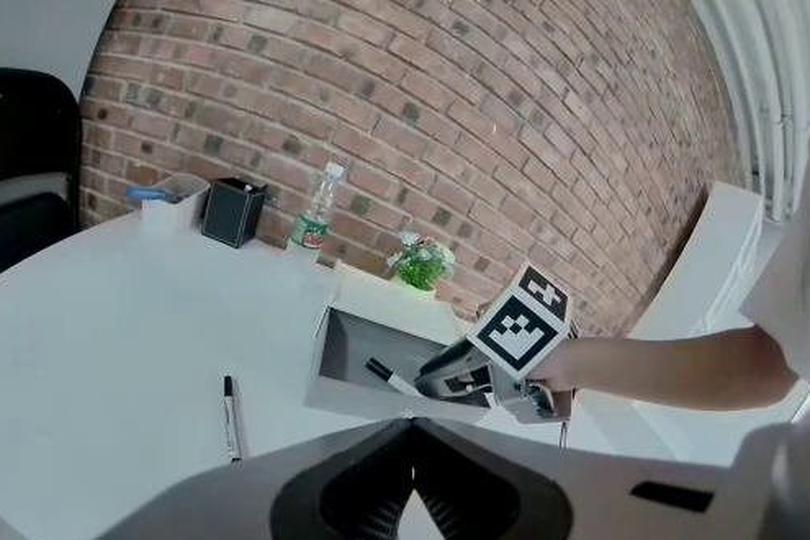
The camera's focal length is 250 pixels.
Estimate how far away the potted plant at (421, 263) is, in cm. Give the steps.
Actual span ≈ 12.1 cm
Edges: (396, 253), (448, 274)
Span in pixels = √((448 - 396)² + (274 - 253)²) = 56 px
Depth = focal length × actual span / span in pixels = 250 × 12.1 / 56 = 54.0 cm
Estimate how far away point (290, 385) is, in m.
0.263
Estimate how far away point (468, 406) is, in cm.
29.5
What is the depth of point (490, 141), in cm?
52.9
